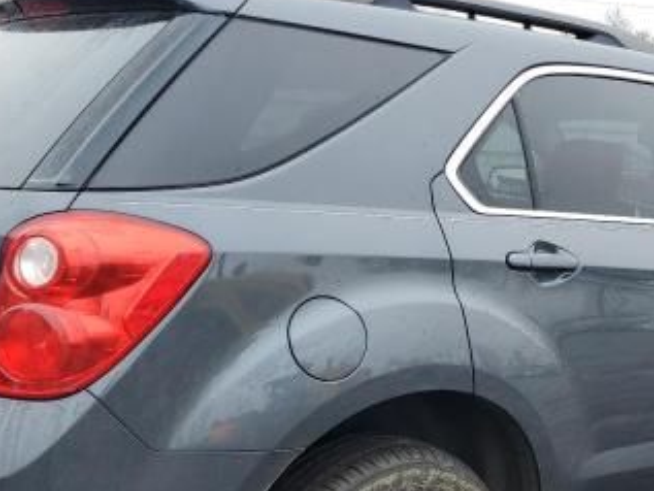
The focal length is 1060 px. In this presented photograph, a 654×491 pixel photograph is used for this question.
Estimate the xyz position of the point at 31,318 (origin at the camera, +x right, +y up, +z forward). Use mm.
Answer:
(-544, -139, 2030)

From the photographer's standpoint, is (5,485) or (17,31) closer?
(5,485)

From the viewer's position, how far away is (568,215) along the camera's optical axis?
2689mm

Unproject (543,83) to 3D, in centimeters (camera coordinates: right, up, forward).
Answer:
(57, 43, 280)

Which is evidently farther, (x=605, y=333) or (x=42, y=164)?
(x=605, y=333)

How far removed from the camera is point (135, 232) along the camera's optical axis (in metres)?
2.06

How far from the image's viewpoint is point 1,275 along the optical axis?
2089 millimetres

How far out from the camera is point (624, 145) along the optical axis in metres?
2.93

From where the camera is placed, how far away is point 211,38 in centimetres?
234

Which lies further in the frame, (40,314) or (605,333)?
(605,333)

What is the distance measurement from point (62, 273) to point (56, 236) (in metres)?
0.07

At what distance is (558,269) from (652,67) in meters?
0.91

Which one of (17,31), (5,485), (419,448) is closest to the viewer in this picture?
(5,485)

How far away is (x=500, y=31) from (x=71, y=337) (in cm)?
142

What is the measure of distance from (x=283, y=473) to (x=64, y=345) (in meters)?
0.53

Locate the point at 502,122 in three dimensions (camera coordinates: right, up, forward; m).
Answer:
(0.44, 0.31, 2.66)

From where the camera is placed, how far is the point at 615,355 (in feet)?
8.72

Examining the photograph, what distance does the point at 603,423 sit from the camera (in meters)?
2.67

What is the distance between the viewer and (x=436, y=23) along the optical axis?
8.85ft

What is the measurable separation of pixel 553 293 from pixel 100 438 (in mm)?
1150

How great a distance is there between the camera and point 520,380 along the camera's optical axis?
2455mm

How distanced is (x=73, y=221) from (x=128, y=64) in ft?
1.36

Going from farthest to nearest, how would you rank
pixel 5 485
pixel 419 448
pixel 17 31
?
pixel 17 31, pixel 419 448, pixel 5 485
